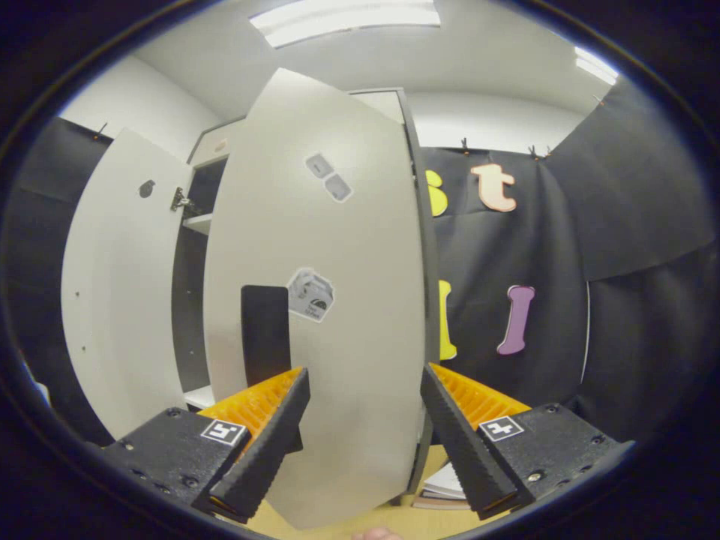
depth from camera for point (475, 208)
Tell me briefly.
About 0.826 m from the camera.
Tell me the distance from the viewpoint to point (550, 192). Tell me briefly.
Roughly 0.754 m.
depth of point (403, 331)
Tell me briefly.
Point (403, 331) sits about 0.302 m away.
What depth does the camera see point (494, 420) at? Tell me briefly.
Somewhere near 0.068 m.
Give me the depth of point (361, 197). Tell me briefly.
Roughly 0.325 m.
